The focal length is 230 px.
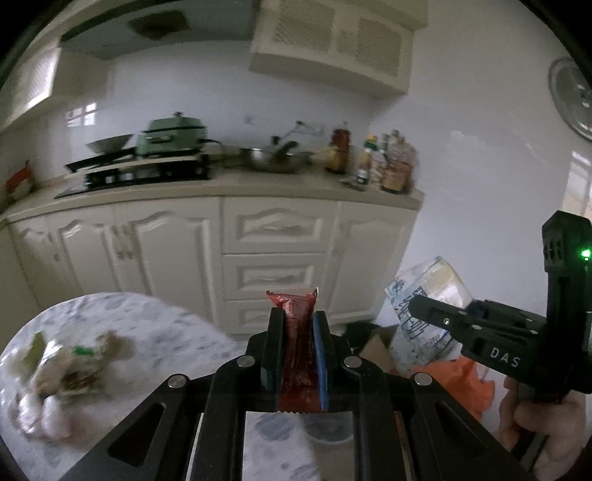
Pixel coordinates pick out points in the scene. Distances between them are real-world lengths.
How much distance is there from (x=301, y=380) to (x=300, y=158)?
2.775 feet

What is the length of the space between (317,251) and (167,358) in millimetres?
694

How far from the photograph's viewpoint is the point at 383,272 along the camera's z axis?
1.012 m

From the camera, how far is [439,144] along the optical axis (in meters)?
0.719

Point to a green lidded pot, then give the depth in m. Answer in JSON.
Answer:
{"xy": [174, 135], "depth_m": 0.594}

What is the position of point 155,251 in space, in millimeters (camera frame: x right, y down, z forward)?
(-476, -20, 682)

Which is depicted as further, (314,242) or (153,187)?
(314,242)

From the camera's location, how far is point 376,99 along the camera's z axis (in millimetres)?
1025

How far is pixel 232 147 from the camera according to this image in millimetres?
988

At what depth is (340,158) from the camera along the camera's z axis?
40.04 inches

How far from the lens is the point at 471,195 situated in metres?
0.626

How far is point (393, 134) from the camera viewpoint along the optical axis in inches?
32.87

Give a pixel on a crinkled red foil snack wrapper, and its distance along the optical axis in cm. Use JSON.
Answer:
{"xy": [296, 333], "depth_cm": 10.5}

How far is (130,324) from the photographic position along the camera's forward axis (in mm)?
235

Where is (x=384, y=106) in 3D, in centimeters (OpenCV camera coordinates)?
(44.7, -78.3, 97.8)

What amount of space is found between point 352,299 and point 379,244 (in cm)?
29.1

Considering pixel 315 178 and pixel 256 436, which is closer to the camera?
pixel 256 436

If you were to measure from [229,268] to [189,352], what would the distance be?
0.590 meters

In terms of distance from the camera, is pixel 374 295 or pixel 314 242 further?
pixel 374 295
